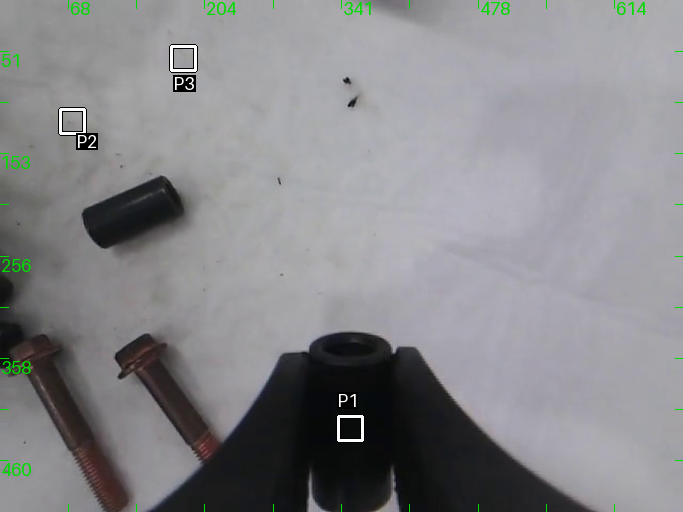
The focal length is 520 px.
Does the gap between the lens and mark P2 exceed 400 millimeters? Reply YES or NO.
NO
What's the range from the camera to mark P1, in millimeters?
In camera coordinates, mark P1 has a depth of 103 millimeters.
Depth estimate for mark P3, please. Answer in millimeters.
Mark P3 appears at a camera distance of 218 millimeters.
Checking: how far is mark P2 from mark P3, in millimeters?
The Euclidean distance from mark P2 to mark P3 measures 52 millimeters.
